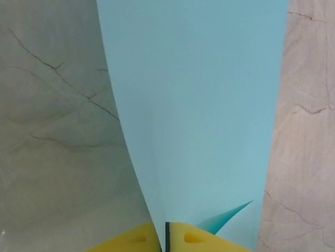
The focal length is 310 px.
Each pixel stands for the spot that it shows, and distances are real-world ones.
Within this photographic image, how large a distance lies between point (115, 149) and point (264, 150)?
83mm

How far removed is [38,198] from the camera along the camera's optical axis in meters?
0.102

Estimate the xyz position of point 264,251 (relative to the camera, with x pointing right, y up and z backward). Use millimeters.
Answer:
(57, -74, -184)

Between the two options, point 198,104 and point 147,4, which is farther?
point 198,104

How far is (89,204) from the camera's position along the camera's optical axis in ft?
0.372

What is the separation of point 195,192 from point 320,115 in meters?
0.097

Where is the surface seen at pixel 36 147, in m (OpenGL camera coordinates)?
(-0.042, -0.007, -0.098)

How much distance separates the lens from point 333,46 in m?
0.175

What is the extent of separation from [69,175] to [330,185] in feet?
0.584

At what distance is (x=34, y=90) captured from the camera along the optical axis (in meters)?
0.094

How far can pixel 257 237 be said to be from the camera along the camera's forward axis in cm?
17.7

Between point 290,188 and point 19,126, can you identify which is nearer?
point 19,126

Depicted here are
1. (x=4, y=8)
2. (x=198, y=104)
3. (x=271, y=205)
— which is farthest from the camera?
(x=271, y=205)

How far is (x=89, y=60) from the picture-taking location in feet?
0.331

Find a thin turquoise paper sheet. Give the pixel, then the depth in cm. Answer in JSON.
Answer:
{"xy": [192, 73], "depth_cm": 12.4}

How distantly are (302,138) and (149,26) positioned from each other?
11.6 cm

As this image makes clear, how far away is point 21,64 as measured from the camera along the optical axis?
0.296ft

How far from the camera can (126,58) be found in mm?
108
